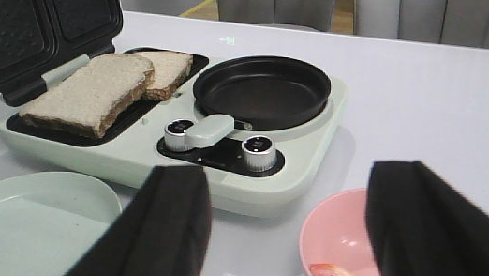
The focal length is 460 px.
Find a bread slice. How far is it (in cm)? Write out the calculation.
Pixel: (85, 104)
Endpoints: (51, 129), (150, 61)
Size in the image = √((150 - 51)² + (129 - 61)²) = 120 px
True size ≈ 13.2 cm
Distance from the camera = focal length × true size / size in the image = 460 × 13.2 / 120 = 50.6 cm
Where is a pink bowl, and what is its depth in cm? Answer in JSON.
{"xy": [333, 237], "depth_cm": 38.5}
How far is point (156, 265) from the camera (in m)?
0.070
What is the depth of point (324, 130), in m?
0.489
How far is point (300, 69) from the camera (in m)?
0.600
